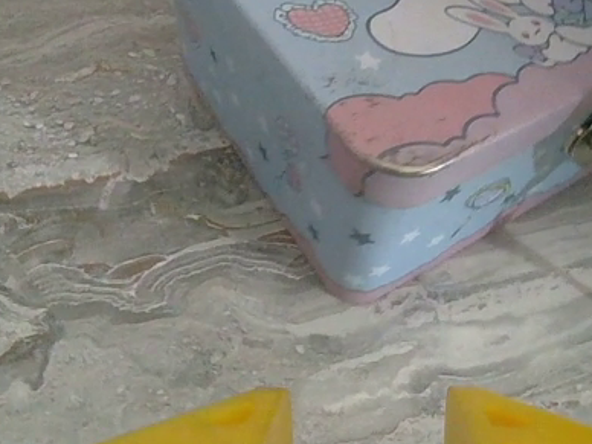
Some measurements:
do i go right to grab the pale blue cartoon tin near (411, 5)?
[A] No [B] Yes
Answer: [B] Yes
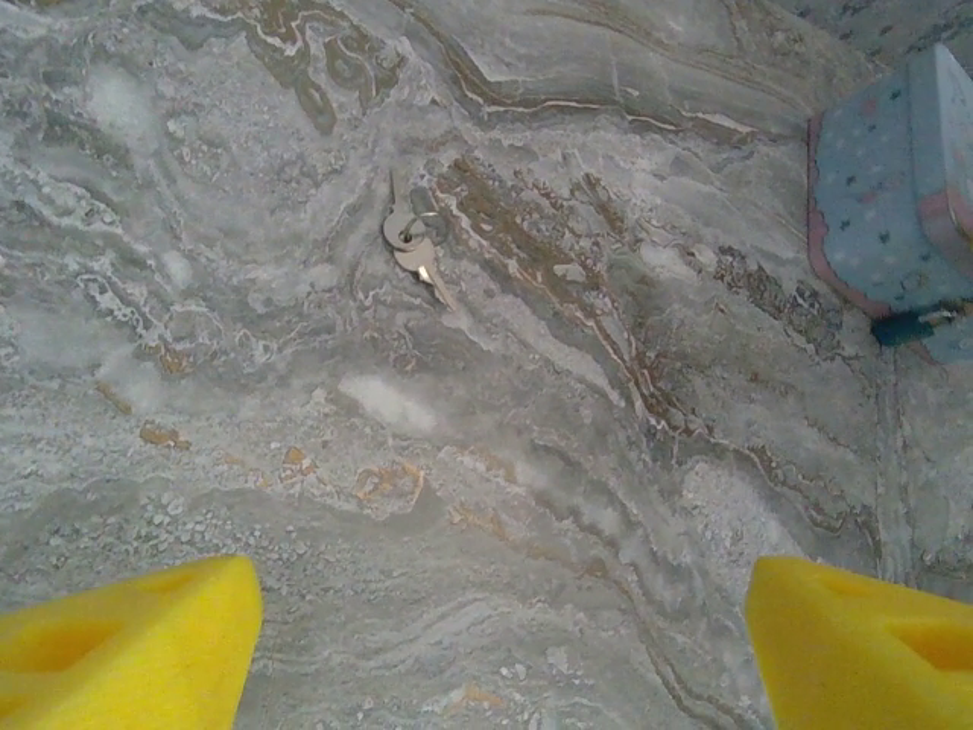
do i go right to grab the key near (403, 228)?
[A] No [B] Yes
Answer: [A] No
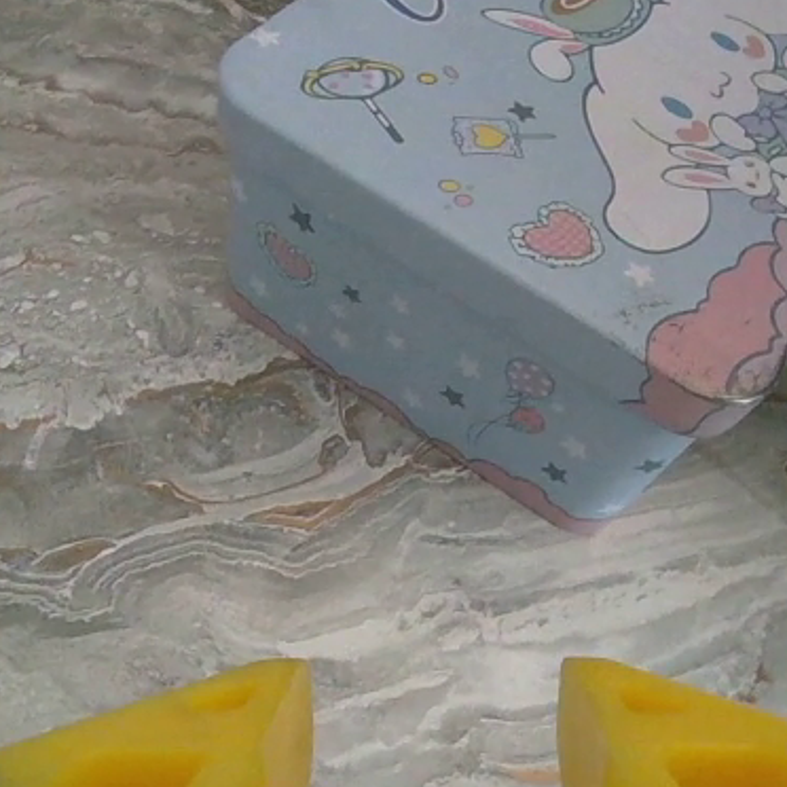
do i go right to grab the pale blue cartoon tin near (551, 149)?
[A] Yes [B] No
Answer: [A] Yes
